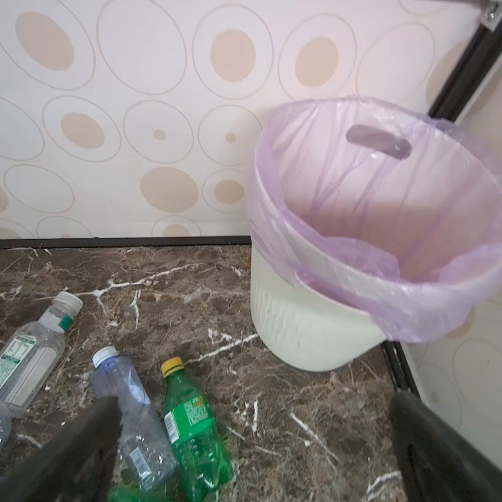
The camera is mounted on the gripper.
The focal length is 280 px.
Prompt: Which vertical edge of the picture, left or right, is nearest to the white cap @ <106, 352>?
Response: left

Prompt: Sliding the white cap @ <106, 352> straight sideways out of the frame, which way is the shorter trip, right or left?
Response: left

